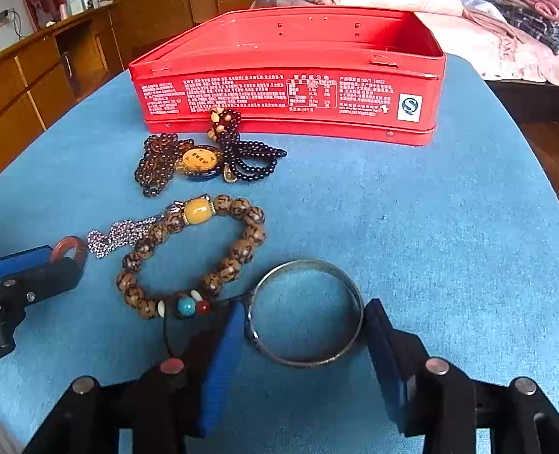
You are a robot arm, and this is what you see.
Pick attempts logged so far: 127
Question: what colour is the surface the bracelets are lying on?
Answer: Blue

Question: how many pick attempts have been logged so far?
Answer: 127 pick attempts have been logged so far.

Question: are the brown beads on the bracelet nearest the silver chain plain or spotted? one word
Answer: Spotted

Question: So how far away from us is the open red tin near x=289, y=98 in this picture?
Answer: Looking through the camera, the open red tin near x=289, y=98 is about 20.0 centimeters away.

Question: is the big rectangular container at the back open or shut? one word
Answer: Open

